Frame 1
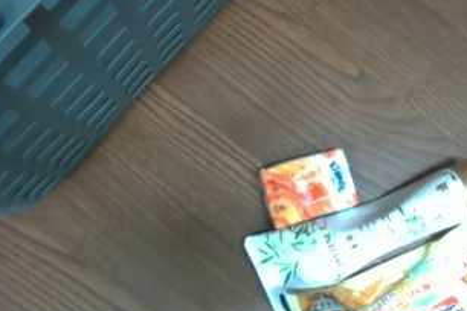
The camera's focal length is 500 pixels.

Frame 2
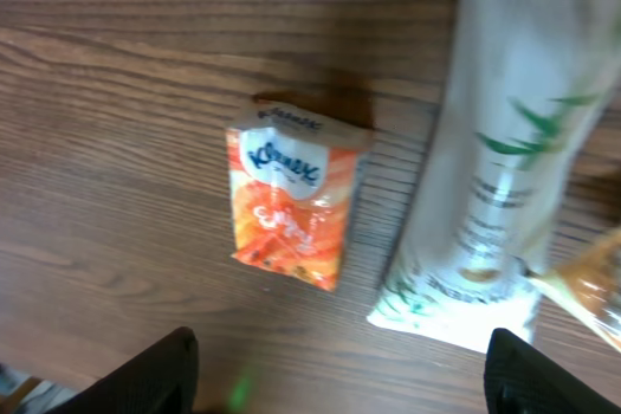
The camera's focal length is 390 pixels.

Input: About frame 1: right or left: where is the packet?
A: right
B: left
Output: A: right
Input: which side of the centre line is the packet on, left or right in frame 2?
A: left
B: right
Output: B: right
